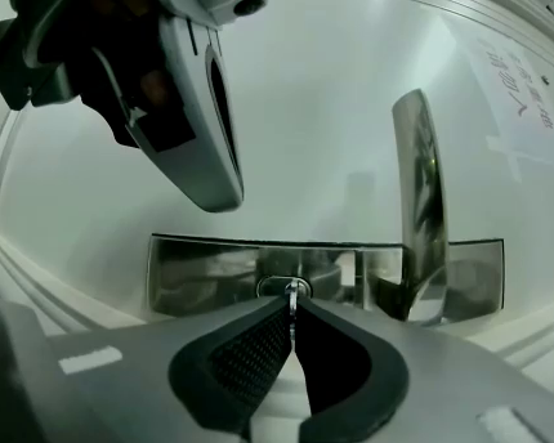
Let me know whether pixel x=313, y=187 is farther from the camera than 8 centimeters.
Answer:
yep
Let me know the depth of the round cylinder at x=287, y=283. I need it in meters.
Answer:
0.139 meters
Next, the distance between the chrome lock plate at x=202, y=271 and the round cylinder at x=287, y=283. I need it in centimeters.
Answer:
6.9 centimeters
